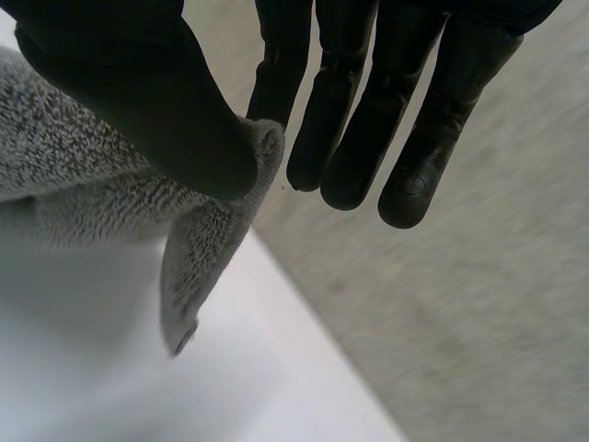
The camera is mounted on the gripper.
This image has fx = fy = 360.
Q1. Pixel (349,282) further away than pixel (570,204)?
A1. Yes.

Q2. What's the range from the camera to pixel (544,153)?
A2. 520 mm.

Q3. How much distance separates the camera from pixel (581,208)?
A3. 499 mm.

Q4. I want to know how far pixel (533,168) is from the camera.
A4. 526 mm.

